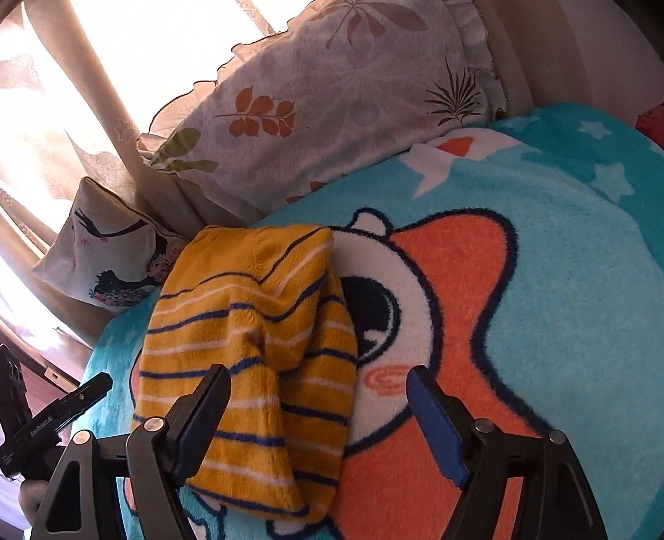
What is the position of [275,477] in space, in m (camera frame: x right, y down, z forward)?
(-0.026, 0.098, 0.103)

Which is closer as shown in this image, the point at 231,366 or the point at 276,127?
the point at 231,366

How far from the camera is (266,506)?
10.2 cm

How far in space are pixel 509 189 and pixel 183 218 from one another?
50.2 cm

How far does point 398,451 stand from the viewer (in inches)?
5.04

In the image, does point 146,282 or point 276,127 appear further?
point 146,282

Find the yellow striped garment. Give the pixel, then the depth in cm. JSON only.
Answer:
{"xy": [250, 357], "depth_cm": 13.5}

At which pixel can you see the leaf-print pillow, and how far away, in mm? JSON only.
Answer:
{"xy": [331, 99], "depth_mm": 269}

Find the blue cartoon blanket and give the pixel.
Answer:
(594, 298)

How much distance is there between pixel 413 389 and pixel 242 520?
161mm

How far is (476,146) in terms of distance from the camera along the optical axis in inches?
9.95

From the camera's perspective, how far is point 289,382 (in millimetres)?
158

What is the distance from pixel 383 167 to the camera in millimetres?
325

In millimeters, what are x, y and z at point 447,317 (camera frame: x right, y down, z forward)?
(76, 30, 168)

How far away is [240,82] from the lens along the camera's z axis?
25.4 cm

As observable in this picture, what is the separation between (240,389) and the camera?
0.131m

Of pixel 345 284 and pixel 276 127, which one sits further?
pixel 276 127

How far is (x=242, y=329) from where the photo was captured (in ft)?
0.487

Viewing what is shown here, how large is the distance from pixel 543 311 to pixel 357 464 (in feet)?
0.477

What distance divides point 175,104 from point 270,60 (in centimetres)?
14.8
